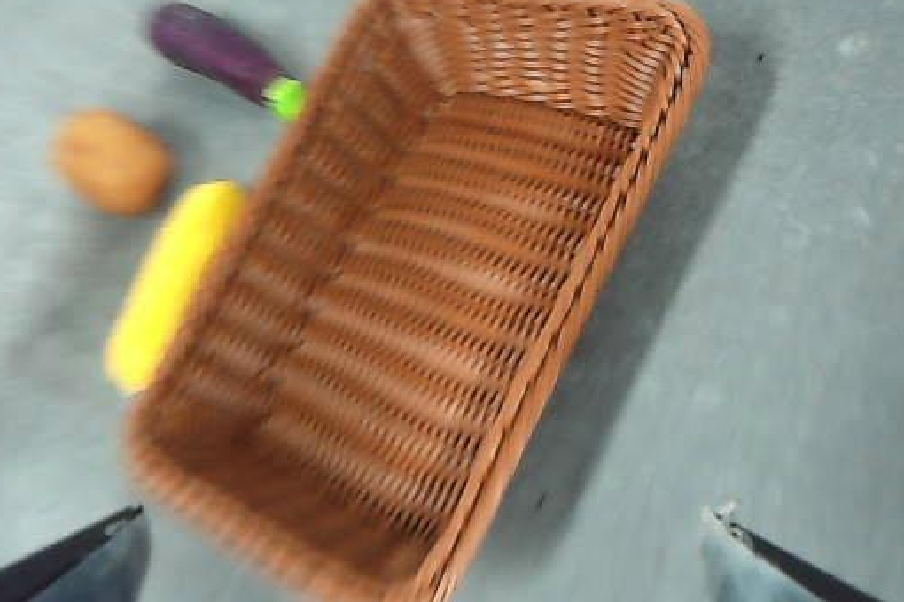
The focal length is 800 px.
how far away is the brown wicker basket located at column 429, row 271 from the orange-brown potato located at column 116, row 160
about 21.2 cm

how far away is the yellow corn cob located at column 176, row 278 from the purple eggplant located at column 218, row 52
about 15.4 cm

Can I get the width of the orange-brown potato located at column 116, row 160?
about 7.3 cm

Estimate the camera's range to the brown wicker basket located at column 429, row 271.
about 41.5 cm

